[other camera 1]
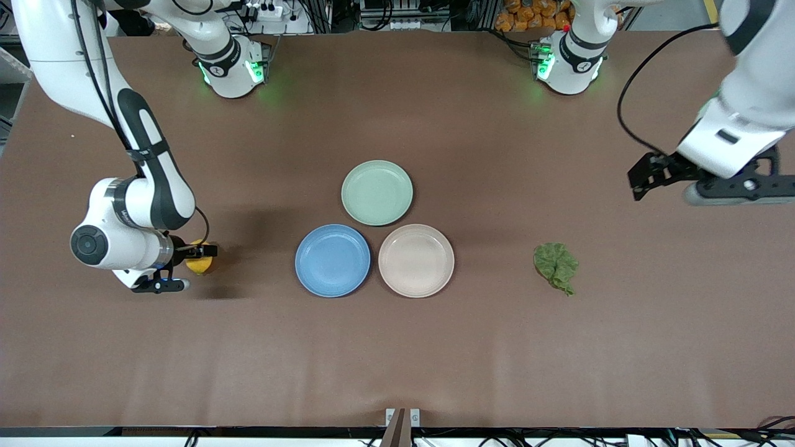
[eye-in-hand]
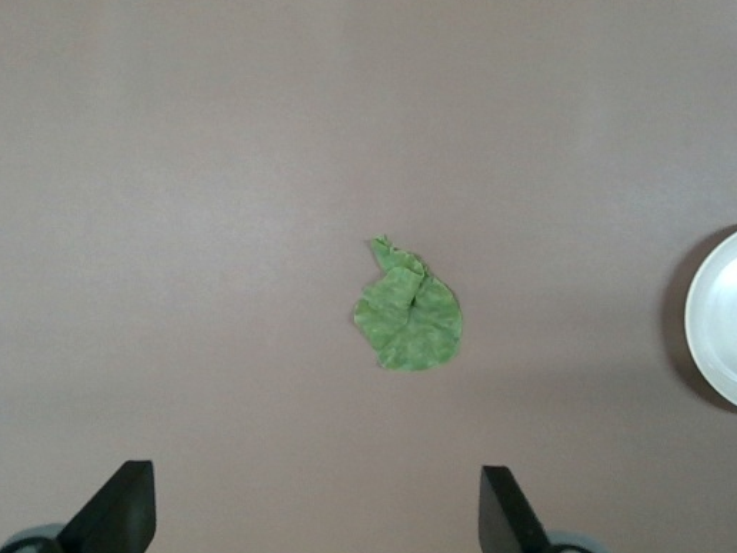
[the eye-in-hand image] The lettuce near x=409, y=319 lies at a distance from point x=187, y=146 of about 0.305 metres.
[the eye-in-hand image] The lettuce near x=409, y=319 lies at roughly 0.585 metres from the camera.
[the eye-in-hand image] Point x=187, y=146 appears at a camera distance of 0.599 metres.
